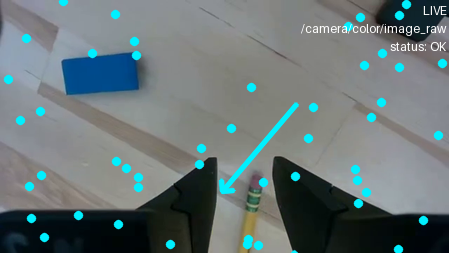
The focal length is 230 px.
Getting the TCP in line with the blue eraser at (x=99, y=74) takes 3.3 inches to the left and 1.6 inches up.
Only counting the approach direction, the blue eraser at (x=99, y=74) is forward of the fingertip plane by 1.5 inches.
